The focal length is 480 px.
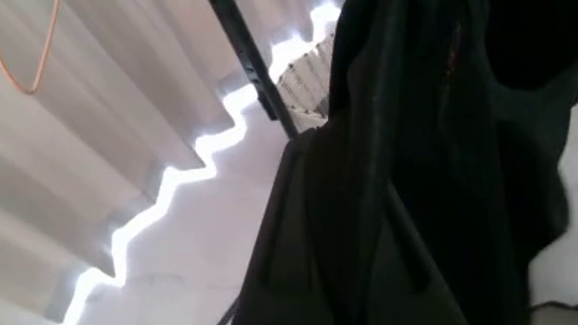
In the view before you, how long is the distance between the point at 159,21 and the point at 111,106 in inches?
9.91

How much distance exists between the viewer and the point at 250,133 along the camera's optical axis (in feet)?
4.988

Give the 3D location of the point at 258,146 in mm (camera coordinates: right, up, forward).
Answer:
(-99, 50, 1485)

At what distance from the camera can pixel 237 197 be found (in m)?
1.401

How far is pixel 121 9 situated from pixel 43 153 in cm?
39.2

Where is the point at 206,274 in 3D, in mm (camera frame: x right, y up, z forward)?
(-224, -302, 1286)

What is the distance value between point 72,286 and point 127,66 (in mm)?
625

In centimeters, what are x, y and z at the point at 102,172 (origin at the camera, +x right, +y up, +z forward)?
(-49.7, -2.7, 125.3)

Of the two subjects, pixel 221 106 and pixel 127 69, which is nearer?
pixel 127 69

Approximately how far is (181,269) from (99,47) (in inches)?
24.42

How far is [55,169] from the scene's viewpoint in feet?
3.836

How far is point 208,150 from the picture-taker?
148.8 cm

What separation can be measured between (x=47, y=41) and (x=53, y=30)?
39mm

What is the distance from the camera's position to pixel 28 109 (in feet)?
3.466

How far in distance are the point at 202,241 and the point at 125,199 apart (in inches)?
9.85

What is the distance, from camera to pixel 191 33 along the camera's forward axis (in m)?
1.292

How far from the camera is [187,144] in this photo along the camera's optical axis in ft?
4.650

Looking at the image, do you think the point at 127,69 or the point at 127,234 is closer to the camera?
the point at 127,69

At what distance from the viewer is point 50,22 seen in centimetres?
99.9

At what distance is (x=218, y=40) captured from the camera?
1382 millimetres

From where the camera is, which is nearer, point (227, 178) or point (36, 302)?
point (36, 302)
